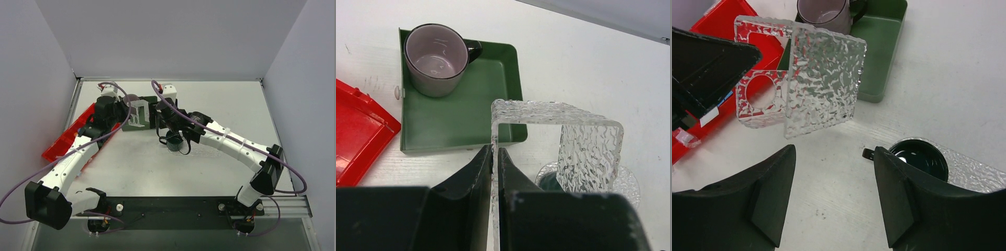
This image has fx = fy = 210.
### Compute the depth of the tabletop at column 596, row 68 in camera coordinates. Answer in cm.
53.7 centimetres.

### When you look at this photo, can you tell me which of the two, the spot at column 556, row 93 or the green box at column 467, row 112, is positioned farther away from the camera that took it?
Farther: the spot at column 556, row 93

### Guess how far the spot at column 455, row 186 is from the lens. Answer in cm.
About 7.7 centimetres.

